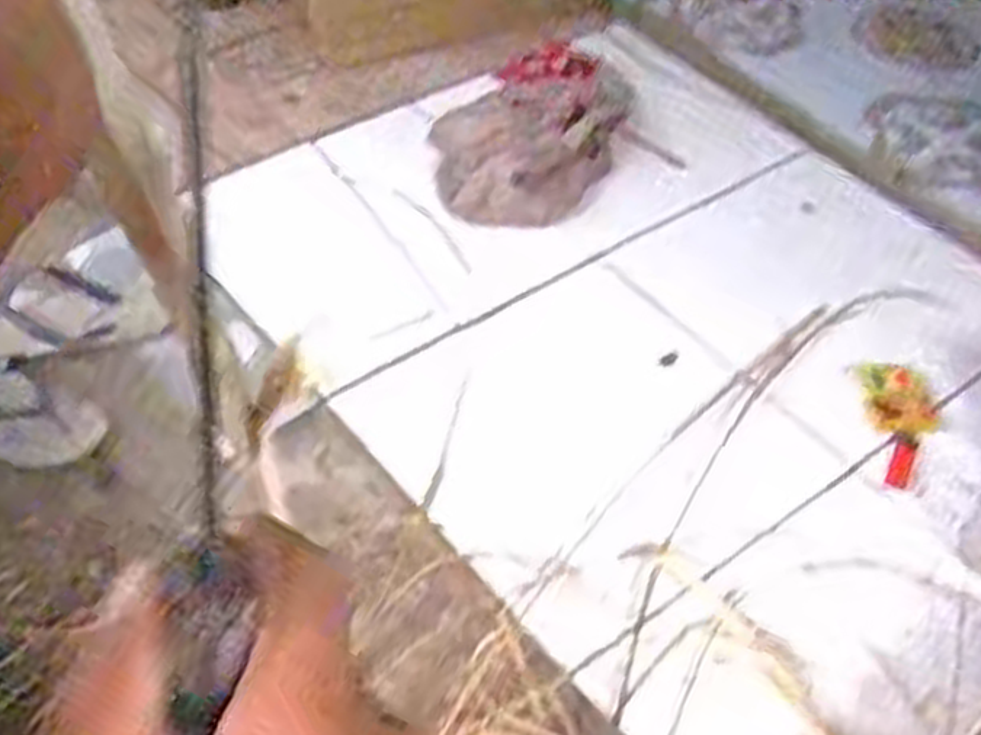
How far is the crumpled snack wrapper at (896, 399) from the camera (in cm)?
127.5
